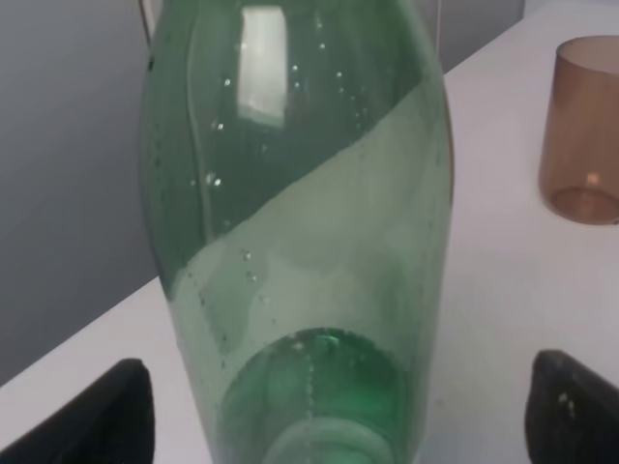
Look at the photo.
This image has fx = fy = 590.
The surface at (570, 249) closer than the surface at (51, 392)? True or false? False
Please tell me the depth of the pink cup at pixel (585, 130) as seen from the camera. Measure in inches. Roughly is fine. 12 in
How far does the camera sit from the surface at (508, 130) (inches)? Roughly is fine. 18 in
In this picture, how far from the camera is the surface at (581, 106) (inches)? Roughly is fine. 12 in
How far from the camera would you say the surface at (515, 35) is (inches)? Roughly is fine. 26 in
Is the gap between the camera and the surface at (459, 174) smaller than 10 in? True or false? False
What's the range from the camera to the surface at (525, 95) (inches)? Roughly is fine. 20 in
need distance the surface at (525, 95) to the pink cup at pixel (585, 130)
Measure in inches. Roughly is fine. 9 in
